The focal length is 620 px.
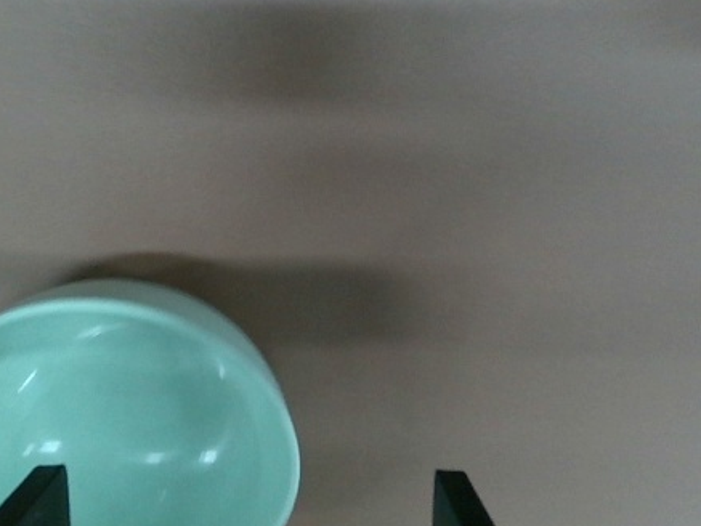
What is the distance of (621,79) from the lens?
0.230 metres

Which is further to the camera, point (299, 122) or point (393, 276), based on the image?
point (393, 276)

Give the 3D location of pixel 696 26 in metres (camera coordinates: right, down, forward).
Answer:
(0.120, -0.083, 0.225)

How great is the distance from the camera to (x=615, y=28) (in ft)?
0.730

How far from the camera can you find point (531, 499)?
313mm

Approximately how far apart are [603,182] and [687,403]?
0.121 meters

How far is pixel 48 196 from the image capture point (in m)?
0.230

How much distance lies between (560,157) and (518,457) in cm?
14.5

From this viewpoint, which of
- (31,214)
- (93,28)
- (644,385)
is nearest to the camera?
(93,28)

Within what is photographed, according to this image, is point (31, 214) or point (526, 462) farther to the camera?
point (526, 462)

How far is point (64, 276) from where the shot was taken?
0.244m

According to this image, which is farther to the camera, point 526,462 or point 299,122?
point 526,462

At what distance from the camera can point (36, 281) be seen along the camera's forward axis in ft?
0.799

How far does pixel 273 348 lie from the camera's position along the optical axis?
266 millimetres

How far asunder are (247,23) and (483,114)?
9.1cm

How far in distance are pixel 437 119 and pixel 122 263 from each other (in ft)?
0.443

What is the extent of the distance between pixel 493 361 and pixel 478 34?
137mm

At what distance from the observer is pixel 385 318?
264 mm

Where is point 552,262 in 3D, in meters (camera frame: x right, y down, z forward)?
(0.081, 0.000, 0.259)

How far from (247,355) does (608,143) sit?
155 millimetres

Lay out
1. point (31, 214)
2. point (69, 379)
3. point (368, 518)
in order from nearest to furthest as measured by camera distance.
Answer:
point (31, 214) < point (69, 379) < point (368, 518)

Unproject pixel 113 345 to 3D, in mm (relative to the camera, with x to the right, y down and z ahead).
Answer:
(-99, 35, 252)

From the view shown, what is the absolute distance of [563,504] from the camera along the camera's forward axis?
12.46 inches
